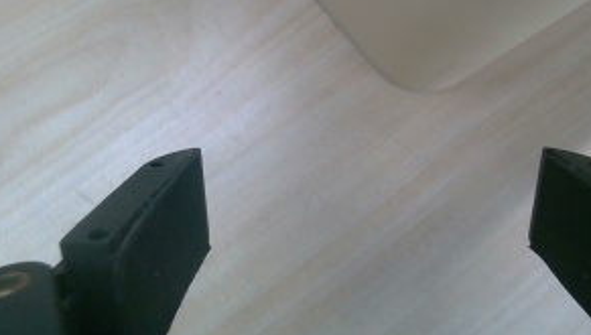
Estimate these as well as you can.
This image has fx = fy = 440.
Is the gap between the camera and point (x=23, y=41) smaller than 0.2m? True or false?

True

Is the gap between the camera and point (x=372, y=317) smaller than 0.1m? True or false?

False

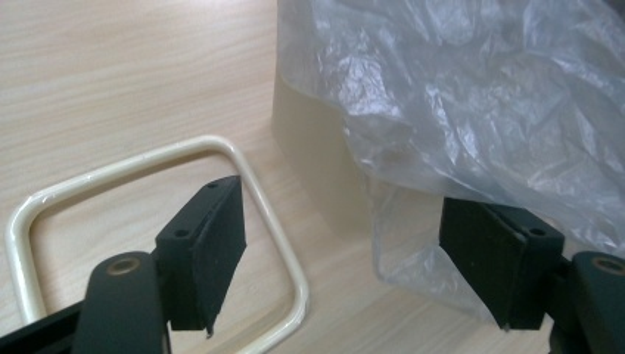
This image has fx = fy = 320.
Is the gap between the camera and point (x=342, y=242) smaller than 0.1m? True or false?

False

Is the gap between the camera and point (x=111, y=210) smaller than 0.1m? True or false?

False

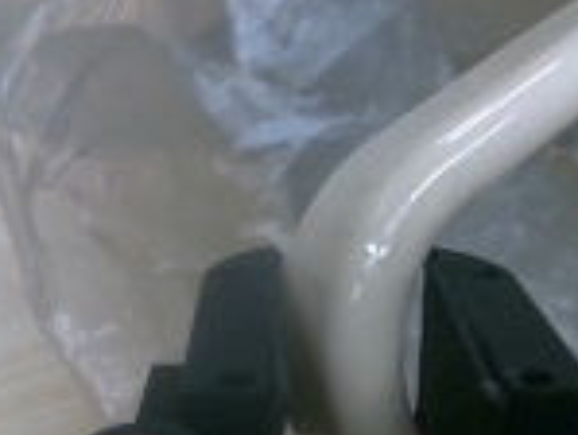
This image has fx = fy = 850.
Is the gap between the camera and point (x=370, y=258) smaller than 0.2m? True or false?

True

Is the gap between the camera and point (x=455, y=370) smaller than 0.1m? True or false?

True

